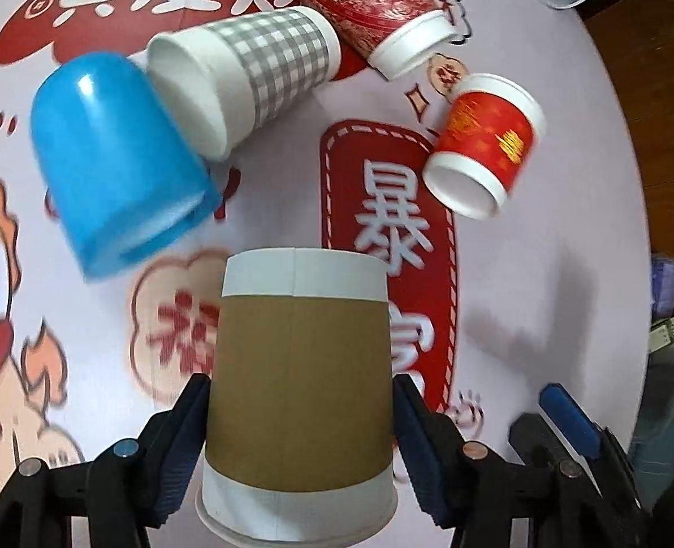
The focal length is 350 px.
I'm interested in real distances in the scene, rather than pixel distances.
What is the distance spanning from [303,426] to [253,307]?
0.036 metres

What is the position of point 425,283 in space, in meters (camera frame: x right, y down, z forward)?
(0.059, 0.006, 0.226)

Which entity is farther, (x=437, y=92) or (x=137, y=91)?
(x=437, y=92)

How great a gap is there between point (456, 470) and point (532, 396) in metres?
0.253

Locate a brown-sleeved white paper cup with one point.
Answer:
[298, 379]

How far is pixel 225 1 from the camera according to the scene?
19.1cm

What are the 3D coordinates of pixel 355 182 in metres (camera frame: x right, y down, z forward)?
(0.012, -0.057, 0.213)

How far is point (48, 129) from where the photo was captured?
106 millimetres

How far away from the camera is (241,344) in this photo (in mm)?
94

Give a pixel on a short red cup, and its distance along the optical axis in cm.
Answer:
(484, 142), 18.3 cm

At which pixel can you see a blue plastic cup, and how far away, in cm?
[111,159], 11.1 cm

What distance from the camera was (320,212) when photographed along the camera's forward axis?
0.670ft

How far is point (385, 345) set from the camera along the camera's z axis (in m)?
0.104

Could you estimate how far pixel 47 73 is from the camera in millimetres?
145

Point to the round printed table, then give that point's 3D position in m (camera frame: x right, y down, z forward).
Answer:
[552, 249], at (0.203, -0.025, 0.281)

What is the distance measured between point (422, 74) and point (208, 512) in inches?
11.88

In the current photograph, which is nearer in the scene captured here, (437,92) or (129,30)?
(129,30)

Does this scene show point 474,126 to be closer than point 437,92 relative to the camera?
Yes

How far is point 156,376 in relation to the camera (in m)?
0.166

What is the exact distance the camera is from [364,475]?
8.7 cm

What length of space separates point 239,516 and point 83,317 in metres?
0.143

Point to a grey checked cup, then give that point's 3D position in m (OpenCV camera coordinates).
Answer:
[241,74], at (-0.038, -0.087, 0.128)
